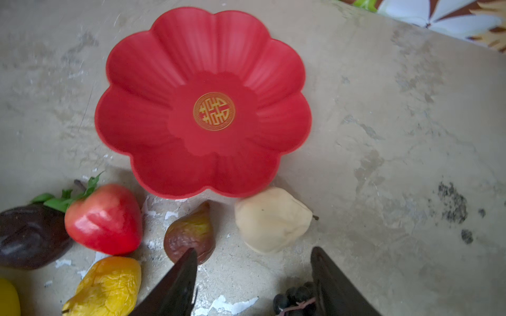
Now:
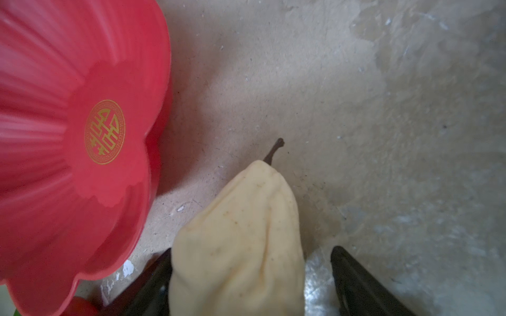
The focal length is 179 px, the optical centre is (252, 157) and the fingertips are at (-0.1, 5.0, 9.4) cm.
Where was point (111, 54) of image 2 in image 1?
[247, 80]
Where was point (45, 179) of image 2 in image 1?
[151, 102]
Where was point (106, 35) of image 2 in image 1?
[253, 72]
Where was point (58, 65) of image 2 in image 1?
[210, 55]
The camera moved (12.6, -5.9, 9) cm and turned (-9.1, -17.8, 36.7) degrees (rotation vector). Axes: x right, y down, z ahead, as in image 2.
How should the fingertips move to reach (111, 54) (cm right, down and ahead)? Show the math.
In image 1: (247, 80)
Lens distortion: small
With the camera's turn undone = (247, 80) rotated by (9.1, 17.8, -36.7) degrees = (243, 48)
Shift in x = 243 − 111 = 132 px
Pixels from centre = 243 − 252 = -9 px
Depth = (focal length × move right − pixels from centre × move ahead) / shift = (179 × 12.6 − (-9) × 9) / 132 = (2255.4 − (-81)) / 132 = 2336.4 / 132 = 17.7 cm
Right of the camera ≈ -14.1 cm
Down from the camera ≈ -9.6 cm
From the fingertips = (right, down, depth) − fingertips = (-14.1, -9.6, 17.7) − (-0.1, 5.0, 9.4) = (-14.0, -14.6, 8.3) cm
Would closing now pinch that exact spot? no
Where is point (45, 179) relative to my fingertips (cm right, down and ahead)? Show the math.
In image 1: (151, 102)
Lens distortion: small
With the camera's turn undone = (151, 102) rotated by (9.1, 17.8, -36.7) degrees = (191, 130)
Shift in x = 191 − 45 = 146 px
Pixels from centre = 191 − 252 = -61 px
Depth = (focal length × move right − pixels from centre × move ahead) / shift = (179 × 12.6 − (-61) × 9) / 146 = (2255.4 − (-549)) / 146 = 2804.4 / 146 = 19.2 cm
Right of the camera ≈ -22.4 cm
Down from the camera ≈ 2.2 cm
From the fingertips = (right, down, depth) − fingertips = (-22.4, 2.2, 19.2) − (-0.1, 5.0, 9.4) = (-22.3, -2.8, 9.8) cm
Would closing now pinch that exact spot? no
